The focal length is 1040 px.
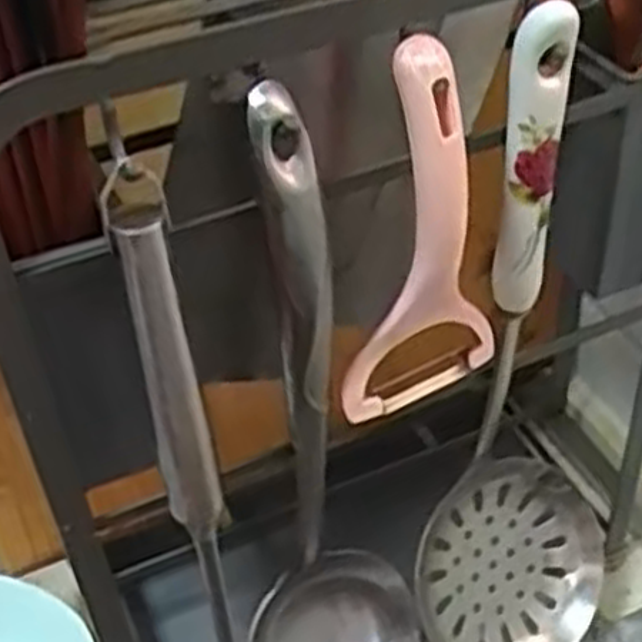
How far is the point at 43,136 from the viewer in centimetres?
30.8

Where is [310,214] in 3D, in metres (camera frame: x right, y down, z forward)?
(-0.003, -0.035, 0.345)

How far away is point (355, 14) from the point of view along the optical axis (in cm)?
34.2

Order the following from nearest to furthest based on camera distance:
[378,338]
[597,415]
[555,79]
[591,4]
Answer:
[555,79] < [378,338] < [591,4] < [597,415]

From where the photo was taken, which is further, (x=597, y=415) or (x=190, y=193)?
(x=597, y=415)

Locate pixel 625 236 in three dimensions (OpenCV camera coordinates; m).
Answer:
(0.135, -0.038, 0.458)

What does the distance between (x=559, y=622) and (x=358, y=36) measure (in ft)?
1.082

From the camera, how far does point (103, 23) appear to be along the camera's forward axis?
30.9 cm

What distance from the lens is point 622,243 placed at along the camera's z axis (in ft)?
1.506

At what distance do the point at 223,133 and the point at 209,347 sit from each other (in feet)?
0.483

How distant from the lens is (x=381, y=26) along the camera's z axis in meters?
0.355

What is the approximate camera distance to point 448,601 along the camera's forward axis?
1.723 feet

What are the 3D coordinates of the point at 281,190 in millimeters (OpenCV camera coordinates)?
(-12, -42, 334)

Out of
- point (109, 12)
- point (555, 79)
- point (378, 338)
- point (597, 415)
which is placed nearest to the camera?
point (109, 12)

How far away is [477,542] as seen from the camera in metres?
0.533

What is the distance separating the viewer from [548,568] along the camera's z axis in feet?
1.800

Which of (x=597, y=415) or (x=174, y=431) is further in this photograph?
(x=597, y=415)

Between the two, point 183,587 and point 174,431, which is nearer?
point 174,431

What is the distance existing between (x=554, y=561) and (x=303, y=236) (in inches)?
11.30

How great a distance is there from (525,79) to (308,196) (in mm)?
87

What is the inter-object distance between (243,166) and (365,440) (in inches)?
10.23

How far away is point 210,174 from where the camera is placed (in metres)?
0.390
